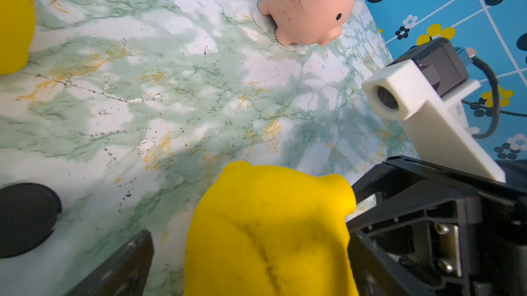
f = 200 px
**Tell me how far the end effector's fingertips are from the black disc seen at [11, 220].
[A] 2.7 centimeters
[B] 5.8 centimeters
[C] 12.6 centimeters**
[C] 12.6 centimeters

